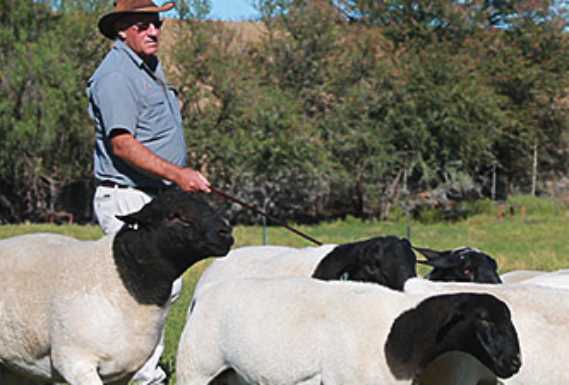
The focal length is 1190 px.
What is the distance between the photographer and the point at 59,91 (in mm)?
39010

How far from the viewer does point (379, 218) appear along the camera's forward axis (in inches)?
1857

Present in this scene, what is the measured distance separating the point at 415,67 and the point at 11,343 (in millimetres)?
39516

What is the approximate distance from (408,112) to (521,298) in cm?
3849

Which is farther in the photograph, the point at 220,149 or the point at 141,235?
the point at 220,149

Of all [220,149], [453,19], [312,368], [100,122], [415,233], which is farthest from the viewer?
[453,19]

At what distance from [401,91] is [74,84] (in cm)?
1342

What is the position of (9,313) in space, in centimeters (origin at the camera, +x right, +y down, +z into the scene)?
(-191, 84, 821)

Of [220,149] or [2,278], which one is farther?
[220,149]

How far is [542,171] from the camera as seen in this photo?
57.4 meters

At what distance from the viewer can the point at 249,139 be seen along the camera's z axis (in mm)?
43229

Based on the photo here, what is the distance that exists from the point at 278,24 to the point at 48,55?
38.7 ft

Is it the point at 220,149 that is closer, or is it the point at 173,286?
the point at 173,286

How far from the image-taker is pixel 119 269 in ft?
26.5

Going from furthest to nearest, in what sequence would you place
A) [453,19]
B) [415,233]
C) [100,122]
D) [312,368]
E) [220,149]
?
1. [453,19]
2. [220,149]
3. [415,233]
4. [100,122]
5. [312,368]

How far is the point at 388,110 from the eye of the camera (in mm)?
46457

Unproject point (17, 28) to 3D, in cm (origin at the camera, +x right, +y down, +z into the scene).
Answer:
(-857, -529, 3822)

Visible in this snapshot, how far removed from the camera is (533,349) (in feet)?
25.5

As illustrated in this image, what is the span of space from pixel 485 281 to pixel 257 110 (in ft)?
110

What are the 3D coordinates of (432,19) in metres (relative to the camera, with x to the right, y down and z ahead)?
(6.48, -7.57, 52.52)

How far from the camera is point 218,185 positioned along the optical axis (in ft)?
144

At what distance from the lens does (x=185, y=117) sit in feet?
146

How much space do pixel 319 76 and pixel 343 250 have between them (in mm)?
37127
